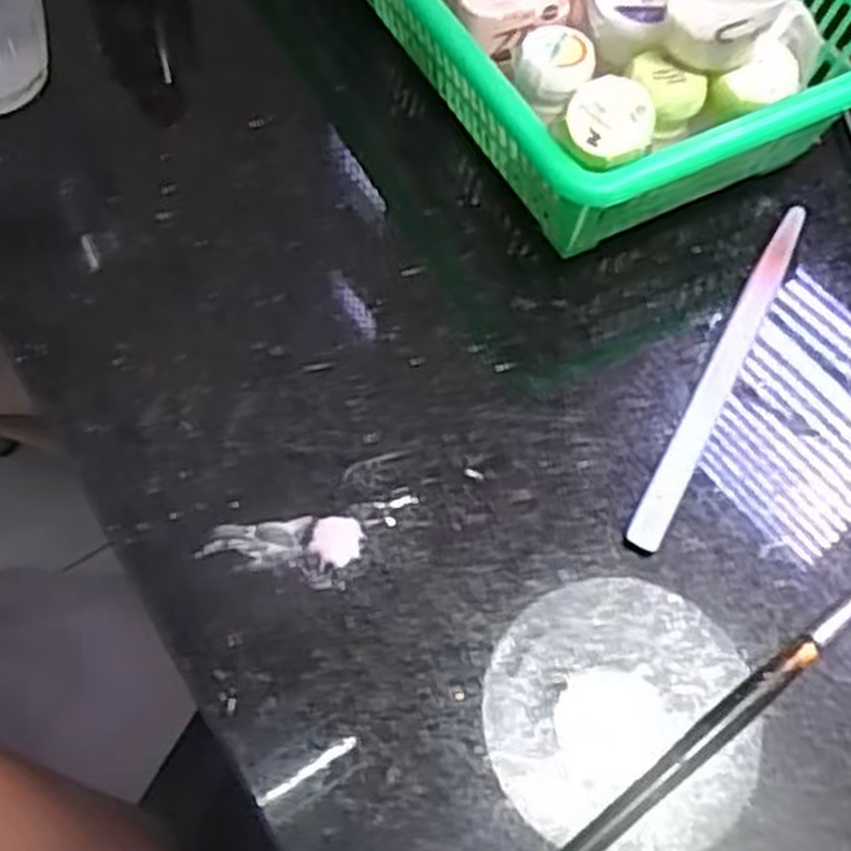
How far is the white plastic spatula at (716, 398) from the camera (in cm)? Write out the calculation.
Edges: (803, 208), (637, 551)
True span ≈ 11.7 cm
Span in the image = √((803 − 637)² + (551 − 208)²) = 381 px
Focal length ≈ 960 px
Distance = focal length × true span / span in the image = 960 × 11.7 / 381 = 29.5 cm
